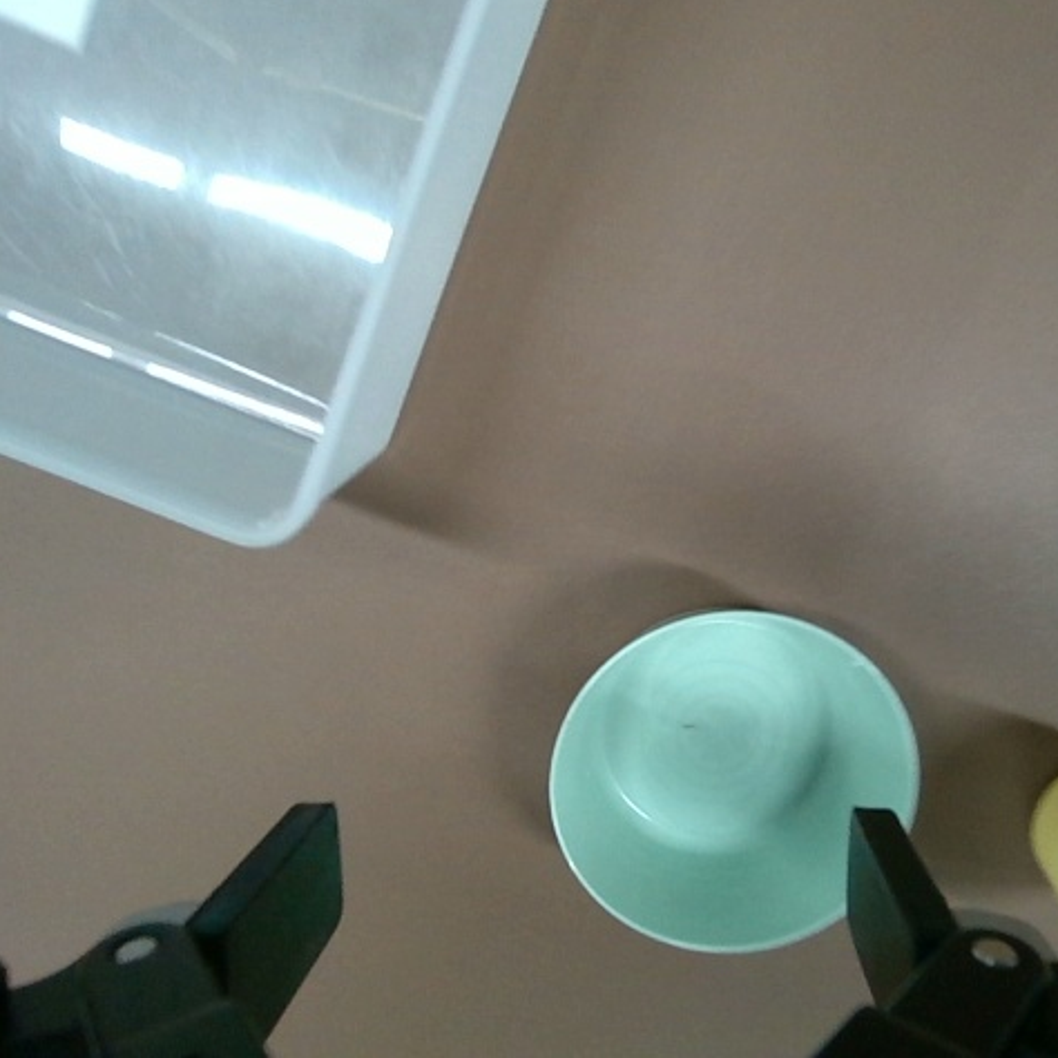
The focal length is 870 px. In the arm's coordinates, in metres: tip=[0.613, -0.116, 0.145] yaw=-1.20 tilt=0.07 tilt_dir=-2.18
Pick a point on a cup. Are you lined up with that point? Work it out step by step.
Cup: pixel (717, 755)
Spot straight below the gripper: (602, 641)
Error right in the image ≈ 0.042 m
Error up in the image ≈ -0.046 m
Image right, in the arm's axes = (cos(yaw), sin(yaw)) = (cos(-1.20), sin(-1.20)) = (0.362, -0.932)
Image up, in the arm's axes = (-sin(yaw), cos(yaw)) = (0.932, 0.362)
Move = error right × image right + error up × image up = 0.042 × (0.362, -0.932) + (-0.046) × (0.932, 0.362) = (-0.028, -0.056) m
Target = tip + move = (0.613, -0.116) + (-0.028, -0.056) = (0.585, -0.172) m
Length of the move = √((-0.028)² + (-0.056)²) = 0.063 m
Lined up (within 0.02 m)? 0.063 ≥ 0.02, so no
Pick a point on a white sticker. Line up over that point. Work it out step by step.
White sticker: pixel (63, 25)
Spot straight below the gripper: (602, 641)
Error right in the image ≈ -0.162 m
Error up in the image ≈ 0.206 m
Image right, in the arm's axes = (cos(yaw), sin(yaw)) = (cos(-1.20), sin(-1.20)) = (0.362, -0.932)
Image up, in the arm's axes = (-sin(yaw), cos(yaw)) = (0.932, 0.362)
Move = error right × image right + error up × image up = -0.162 × (0.362, -0.932) + 0.206 × (0.932, 0.362) = (0.133, 0.226) m
Target = tip + move = (0.613, -0.116) + (0.133, 0.226) = (0.746, 0.110) m
Length of the move = √(0.133² + 0.226²) = 0.262 m
Lined up before moving (within 0.02 m)? 0.262 ≥ 0.02, so no
